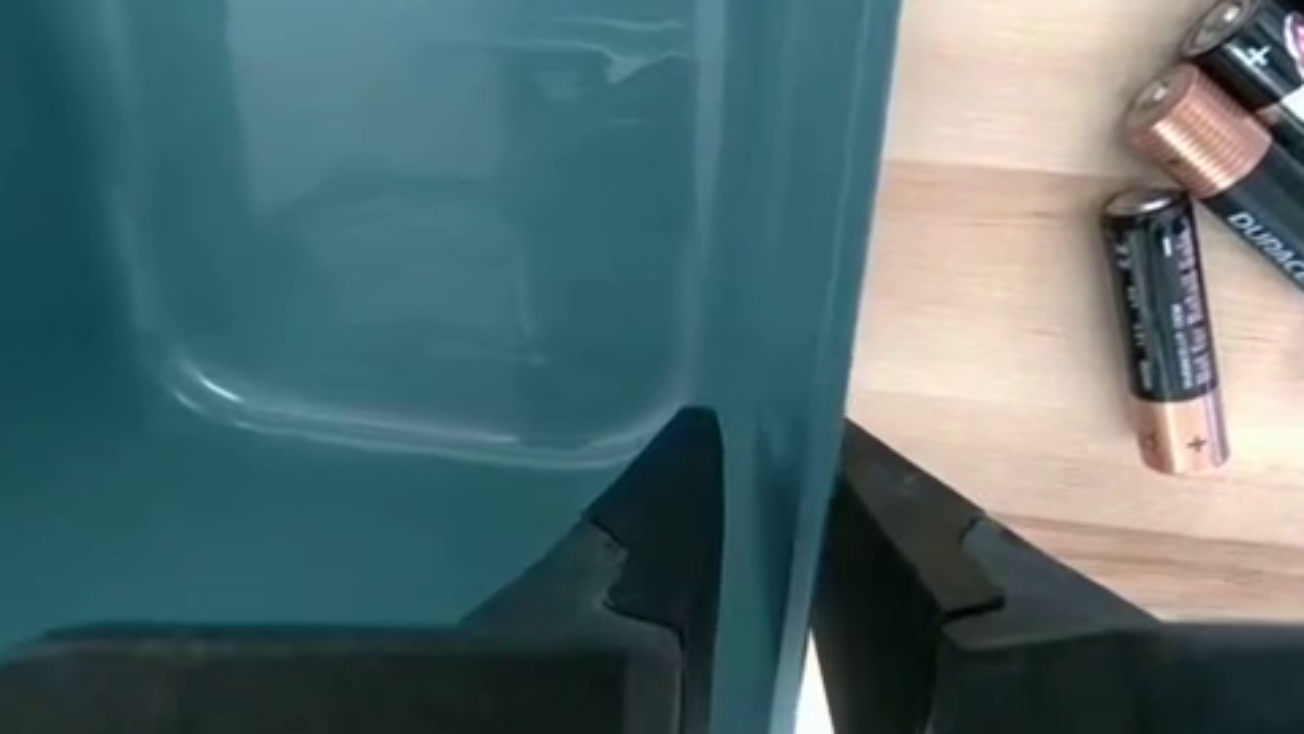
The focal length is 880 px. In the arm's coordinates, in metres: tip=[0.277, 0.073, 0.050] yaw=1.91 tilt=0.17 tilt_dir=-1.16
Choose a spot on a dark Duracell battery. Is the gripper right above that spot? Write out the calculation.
Dark Duracell battery: pixel (1188, 126)
Going straight down, the gripper lands at: (771, 292)
Gap right in the picture: about 0.061 m
Gap up in the picture: about 0.034 m
Picture right, in the arm's axes = (cos(yaw), sin(yaw)) = (cos(1.91), sin(1.91)) = (-0.333, 0.943)
Picture up, in the arm's axes = (-sin(yaw), cos(yaw)) = (-0.943, -0.333)
Move = gap right * picture right + gap up * picture up = 0.061 * (-0.333, 0.943) + 0.034 * (-0.943, -0.333) = (-0.052, 0.046) m
Goal = tip + move = (0.277, 0.073) + (-0.052, 0.046) = (0.225, 0.119) m
Distance to move = sqrt((-0.052)^2 + 0.046^2) = 0.069 m
Lined up (within 0.02 m)? 0.069 >= 0.02, so no
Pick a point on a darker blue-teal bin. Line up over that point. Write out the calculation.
Darker blue-teal bin: pixel (338, 110)
Going straight down, the gripper lands at: (771, 292)
Gap right in the picture: about -0.078 m
Gap up in the picture: about 0.031 m
Picture right, in the arm's axes = (cos(yaw), sin(yaw)) = (cos(1.91), sin(1.91)) = (-0.333, 0.943)
Picture up, in the arm's axes = (-sin(yaw), cos(yaw)) = (-0.943, -0.333)
Move = gap right * picture right + gap up * picture up = -0.078 * (-0.333, 0.943) + 0.031 * (-0.943, -0.333) = (-0.003, -0.084) m
Goal = tip + move = (0.277, 0.073) + (-0.003, -0.084) = (0.274, -0.011) m
Distance to move = sqrt((-0.003)^2 + (-0.084)^2) = 0.084 m
Lined up already (within 0.02 m)? 0.084 >= 0.02, so no
